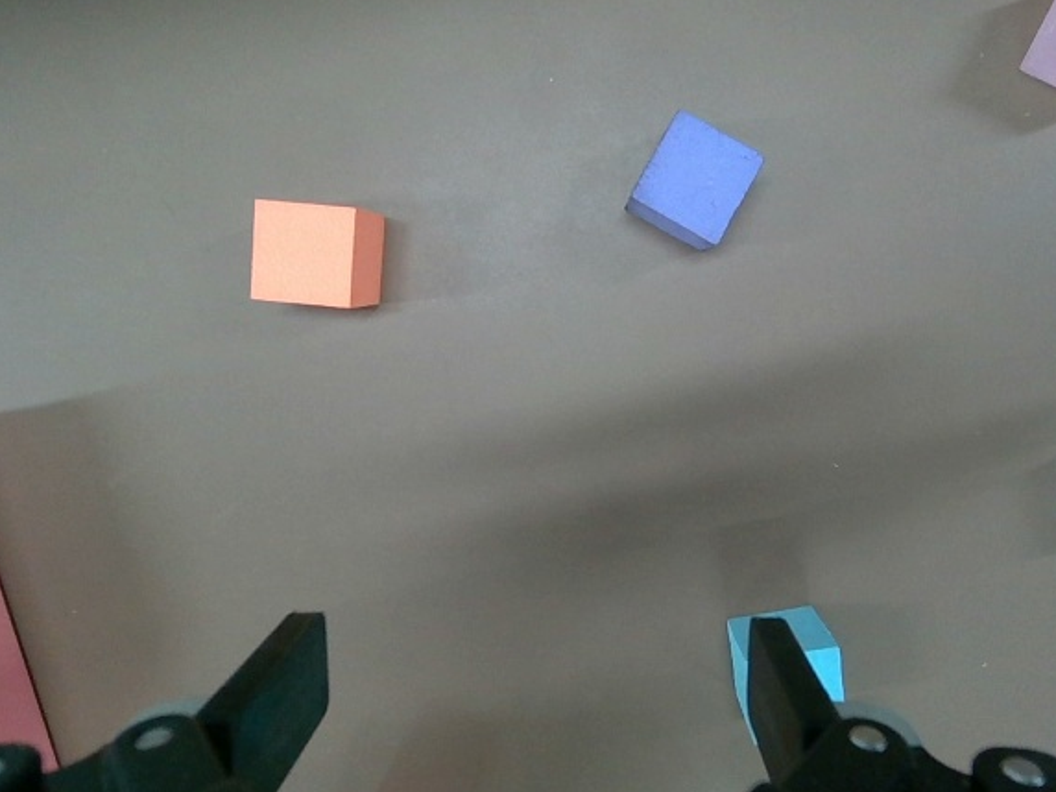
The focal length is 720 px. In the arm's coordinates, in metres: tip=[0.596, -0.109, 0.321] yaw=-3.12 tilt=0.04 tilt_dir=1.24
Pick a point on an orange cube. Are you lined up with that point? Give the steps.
Orange cube: pixel (314, 252)
Where the gripper would land: (577, 393)
Gap right in the image ~ -0.151 m
Gap up in the image ~ 0.098 m
Image right, in the arm's axes = (cos(yaw), sin(yaw)) = (cos(-3.12), sin(-3.12)) = (-1.000, -0.022)
Image up, in the arm's axes = (-sin(yaw), cos(yaw)) = (0.022, -1.000)
Move = gap right * image right + gap up * image up = -0.151 * (-1.000, -0.022) + 0.098 * (0.022, -1.000) = (0.153, -0.095) m
New position = tip + move = (0.596, -0.109) + (0.153, -0.095) = (0.749, -0.204) m
Distance to move = sqrt(0.153**2 + (-0.095)**2) = 0.180 m
Lined up (within 0.02 m)? 0.180 >= 0.02, so no
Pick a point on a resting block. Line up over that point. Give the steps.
Resting block: pixel (696, 180)
Where the gripper would land: (577, 393)
Gap right in the image ~ 0.074 m
Gap up in the image ~ 0.134 m
Image right, in the arm's axes = (cos(yaw), sin(yaw)) = (cos(-3.12), sin(-3.12)) = (-1.000, -0.022)
Image up, in the arm's axes = (-sin(yaw), cos(yaw)) = (0.022, -1.000)
Move = gap right * image right + gap up * image up = 0.074 * (-1.000, -0.022) + 0.134 * (0.022, -1.000) = (-0.071, -0.136) m
New position = tip + move = (0.596, -0.109) + (-0.071, -0.136) = (0.525, -0.245) m
Distance to move = sqrt((-0.071)**2 + (-0.136)**2) = 0.153 m
Already lined up (within 0.02 m)? 0.153 >= 0.02, so no
